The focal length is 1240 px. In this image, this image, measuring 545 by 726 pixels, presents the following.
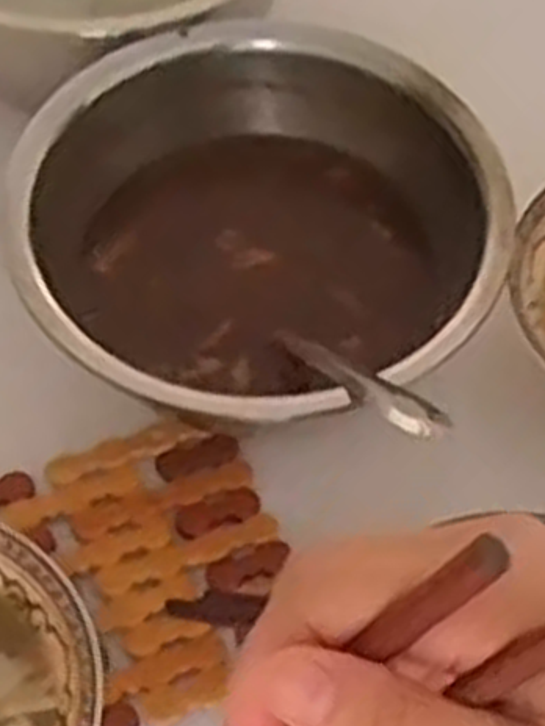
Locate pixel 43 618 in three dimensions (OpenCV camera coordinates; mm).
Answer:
(-100, 111, 533)

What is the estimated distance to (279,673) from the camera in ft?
0.770

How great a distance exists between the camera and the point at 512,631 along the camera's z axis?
0.234 meters

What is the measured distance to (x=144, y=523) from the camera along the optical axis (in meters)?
0.601

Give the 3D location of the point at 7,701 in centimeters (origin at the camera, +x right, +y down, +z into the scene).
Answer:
(-11.5, 14.5, 52.3)

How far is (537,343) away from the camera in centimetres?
62.1

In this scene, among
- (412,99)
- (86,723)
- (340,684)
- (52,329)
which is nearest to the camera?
(340,684)

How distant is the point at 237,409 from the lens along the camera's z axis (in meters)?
0.546

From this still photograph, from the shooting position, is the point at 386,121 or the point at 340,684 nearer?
the point at 340,684

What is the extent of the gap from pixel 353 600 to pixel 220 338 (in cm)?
39.0

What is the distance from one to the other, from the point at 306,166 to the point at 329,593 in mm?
465

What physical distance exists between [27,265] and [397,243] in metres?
0.203

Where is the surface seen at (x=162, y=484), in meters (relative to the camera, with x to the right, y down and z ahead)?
(-0.055, 0.060, 0.614)

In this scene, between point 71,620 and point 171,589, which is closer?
point 71,620

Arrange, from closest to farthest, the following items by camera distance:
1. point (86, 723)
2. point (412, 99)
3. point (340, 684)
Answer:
1. point (340, 684)
2. point (86, 723)
3. point (412, 99)

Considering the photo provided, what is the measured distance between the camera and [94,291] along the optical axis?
630mm

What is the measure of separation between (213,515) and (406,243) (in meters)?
0.184

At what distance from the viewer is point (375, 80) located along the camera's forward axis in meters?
0.651

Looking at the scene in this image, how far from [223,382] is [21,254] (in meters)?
0.111

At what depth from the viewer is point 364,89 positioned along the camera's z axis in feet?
2.153

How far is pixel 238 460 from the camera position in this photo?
0.619m

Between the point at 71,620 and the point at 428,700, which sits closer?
the point at 428,700

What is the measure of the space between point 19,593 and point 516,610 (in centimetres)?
34.7
